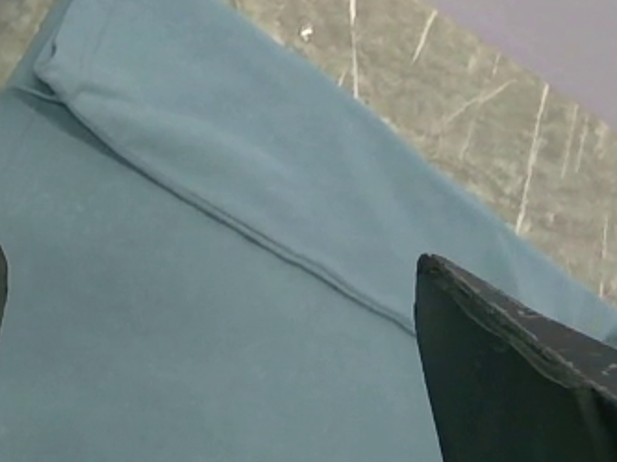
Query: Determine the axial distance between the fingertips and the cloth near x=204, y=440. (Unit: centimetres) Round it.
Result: 5
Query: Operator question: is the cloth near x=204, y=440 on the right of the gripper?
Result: no
